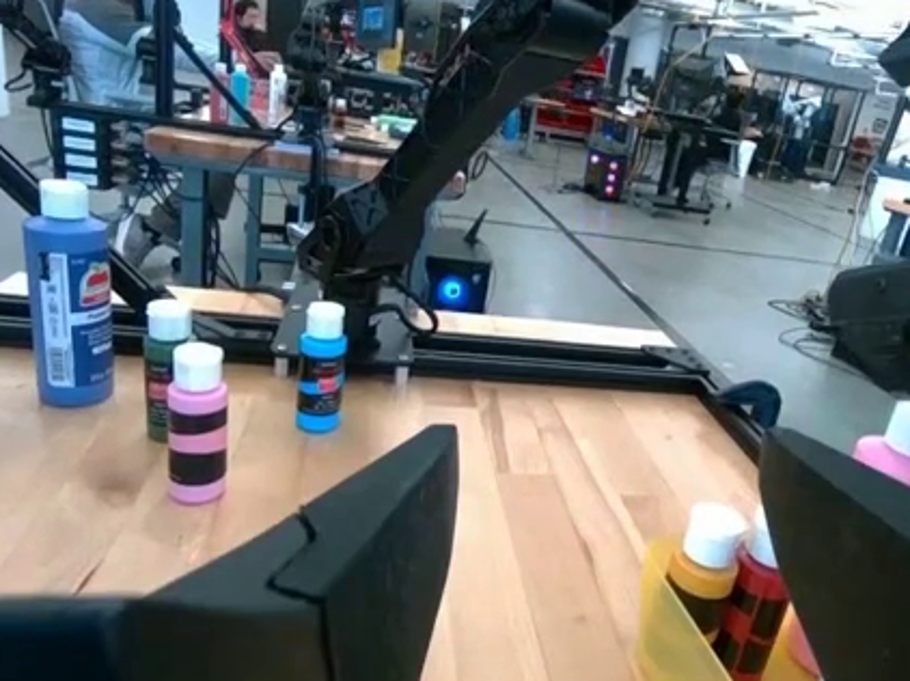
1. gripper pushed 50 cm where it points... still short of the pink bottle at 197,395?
No
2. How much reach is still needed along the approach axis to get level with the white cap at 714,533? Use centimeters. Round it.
19 cm
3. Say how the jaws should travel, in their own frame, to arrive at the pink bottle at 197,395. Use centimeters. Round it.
22 cm to the left, 12 cm down and 28 cm forward
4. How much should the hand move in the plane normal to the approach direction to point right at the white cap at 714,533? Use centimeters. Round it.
7 cm to the right and 15 cm down
